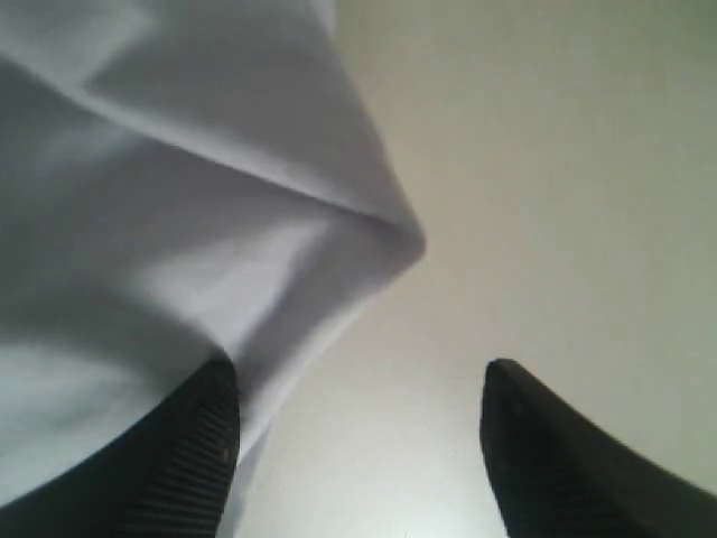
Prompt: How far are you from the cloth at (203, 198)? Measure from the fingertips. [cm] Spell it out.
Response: six centimetres

